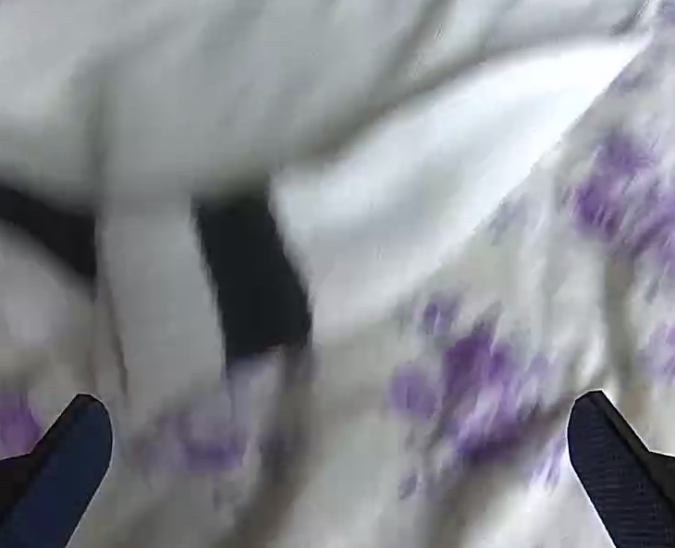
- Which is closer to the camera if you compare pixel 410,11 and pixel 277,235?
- pixel 277,235
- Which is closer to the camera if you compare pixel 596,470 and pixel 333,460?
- pixel 596,470
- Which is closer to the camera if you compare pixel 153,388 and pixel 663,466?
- pixel 663,466
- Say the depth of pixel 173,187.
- 7.5in
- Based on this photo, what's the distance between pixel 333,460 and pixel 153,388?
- 2.2in
